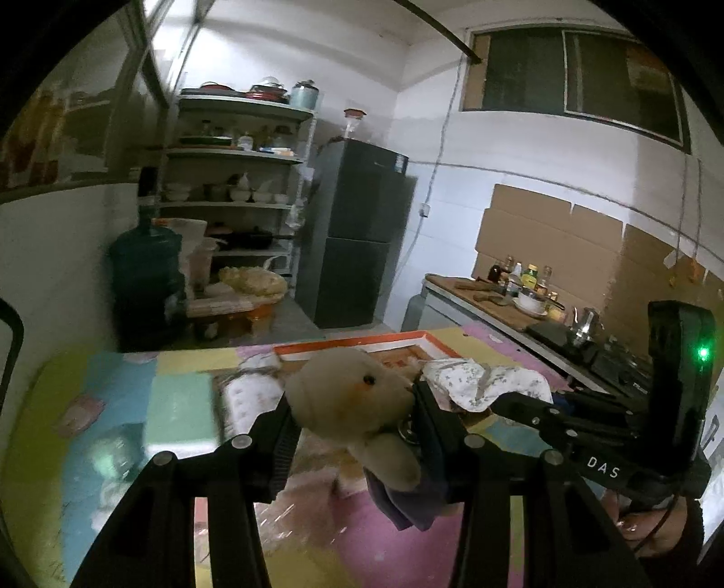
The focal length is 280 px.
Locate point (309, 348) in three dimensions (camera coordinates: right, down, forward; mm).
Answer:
(-76, 48, 408)

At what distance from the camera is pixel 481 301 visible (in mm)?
1176

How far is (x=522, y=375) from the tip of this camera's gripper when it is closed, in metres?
0.130

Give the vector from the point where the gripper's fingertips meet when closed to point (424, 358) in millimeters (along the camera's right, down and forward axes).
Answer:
(117, 44, 363)

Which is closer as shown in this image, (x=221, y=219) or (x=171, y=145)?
(x=171, y=145)

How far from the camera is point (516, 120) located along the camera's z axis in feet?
4.192

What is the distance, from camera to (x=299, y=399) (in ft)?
0.315

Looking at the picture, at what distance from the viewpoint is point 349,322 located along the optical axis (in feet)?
7.860

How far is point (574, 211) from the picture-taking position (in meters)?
1.107

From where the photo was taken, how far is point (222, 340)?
2.997 feet

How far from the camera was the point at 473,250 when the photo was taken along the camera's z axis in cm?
175.0

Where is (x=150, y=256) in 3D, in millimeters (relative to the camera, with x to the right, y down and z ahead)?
(-659, -186, 679)

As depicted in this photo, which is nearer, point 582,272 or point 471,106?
point 582,272

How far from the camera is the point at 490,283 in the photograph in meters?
1.430

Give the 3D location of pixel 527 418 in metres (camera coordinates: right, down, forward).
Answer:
(0.107, 0.066, 0.146)

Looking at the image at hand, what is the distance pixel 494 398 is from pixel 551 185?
1.676 m

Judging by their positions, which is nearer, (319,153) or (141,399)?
(141,399)

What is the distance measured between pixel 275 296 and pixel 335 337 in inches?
40.59

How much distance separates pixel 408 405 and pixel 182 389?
0.220m

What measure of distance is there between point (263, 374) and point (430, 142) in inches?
90.77

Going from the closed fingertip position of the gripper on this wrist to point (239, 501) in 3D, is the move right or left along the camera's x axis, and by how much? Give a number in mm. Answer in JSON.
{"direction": "left", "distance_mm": 28}

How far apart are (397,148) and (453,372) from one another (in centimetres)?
260.4

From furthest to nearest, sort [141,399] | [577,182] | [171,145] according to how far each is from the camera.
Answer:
1. [171,145]
2. [577,182]
3. [141,399]

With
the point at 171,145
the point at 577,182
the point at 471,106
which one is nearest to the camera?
the point at 577,182

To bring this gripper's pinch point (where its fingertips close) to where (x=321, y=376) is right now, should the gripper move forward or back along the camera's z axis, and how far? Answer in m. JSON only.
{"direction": "back", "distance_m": 0.030}

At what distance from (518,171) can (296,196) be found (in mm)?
1496

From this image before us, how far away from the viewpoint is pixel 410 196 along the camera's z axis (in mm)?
2174
